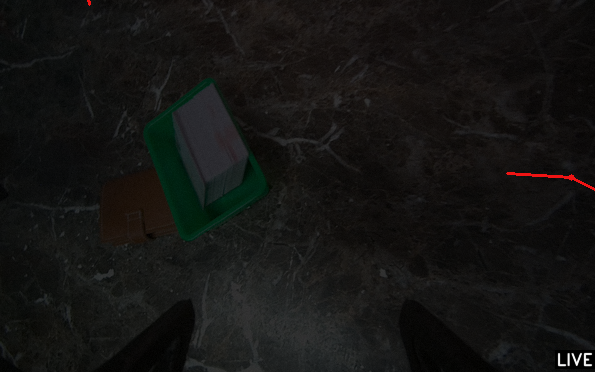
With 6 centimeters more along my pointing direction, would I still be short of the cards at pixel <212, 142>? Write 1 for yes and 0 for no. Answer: 1
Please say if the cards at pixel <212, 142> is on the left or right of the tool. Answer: left
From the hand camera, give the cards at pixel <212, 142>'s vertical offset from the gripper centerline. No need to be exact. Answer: up by 4 centimeters
